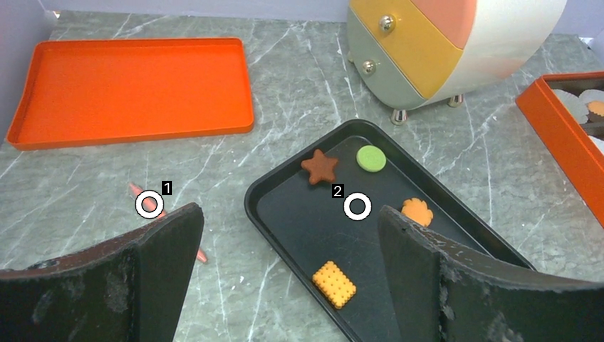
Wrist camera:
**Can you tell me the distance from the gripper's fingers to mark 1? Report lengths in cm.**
About 29.7 centimeters.

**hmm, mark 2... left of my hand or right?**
Right.

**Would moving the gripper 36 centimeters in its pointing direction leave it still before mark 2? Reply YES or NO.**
NO.

